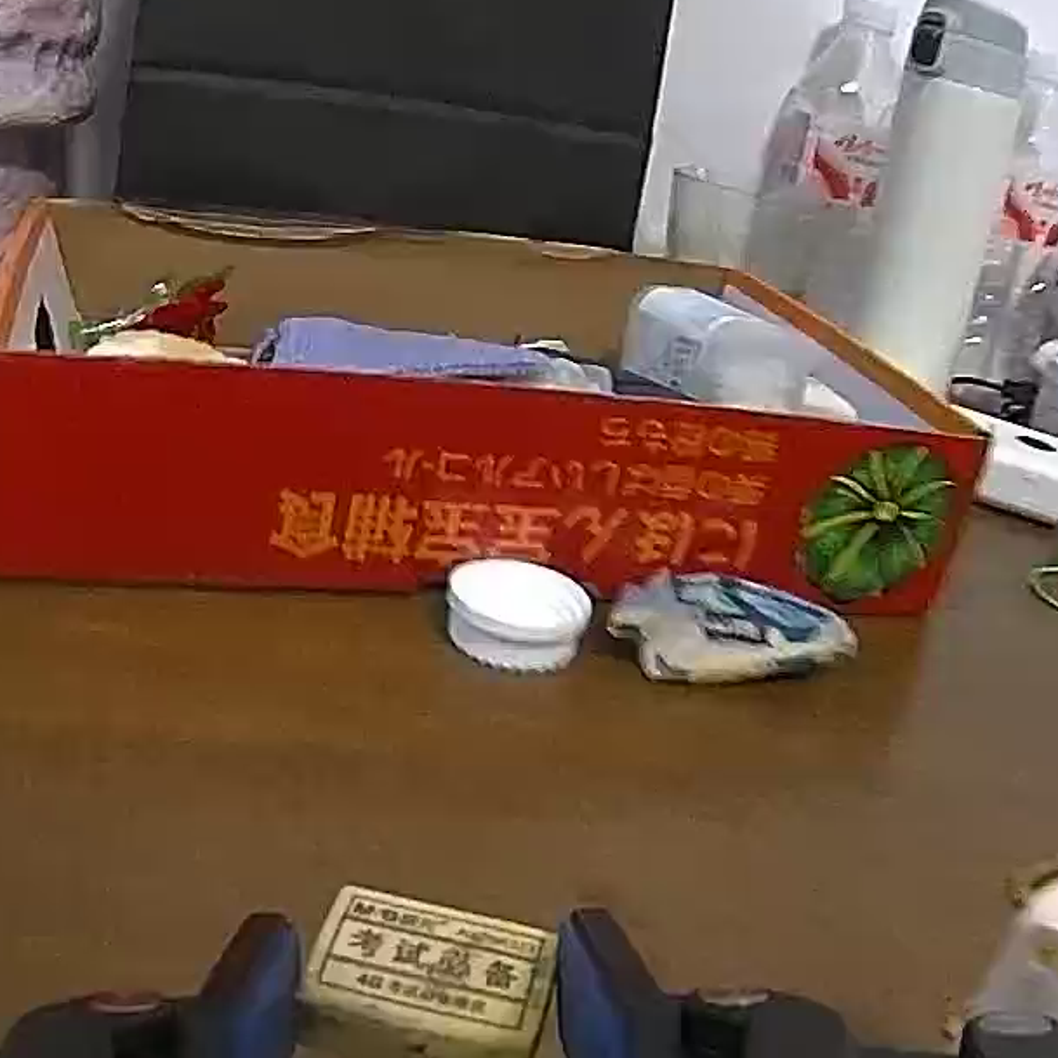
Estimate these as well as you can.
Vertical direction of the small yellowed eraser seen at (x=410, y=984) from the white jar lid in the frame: down
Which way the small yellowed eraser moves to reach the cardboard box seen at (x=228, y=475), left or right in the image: left.
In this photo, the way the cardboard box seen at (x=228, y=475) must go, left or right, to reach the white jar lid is right.
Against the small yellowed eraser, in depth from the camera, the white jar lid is farther.
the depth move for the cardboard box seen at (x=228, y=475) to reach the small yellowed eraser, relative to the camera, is closer
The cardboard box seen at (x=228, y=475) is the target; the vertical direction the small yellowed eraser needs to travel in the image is up.
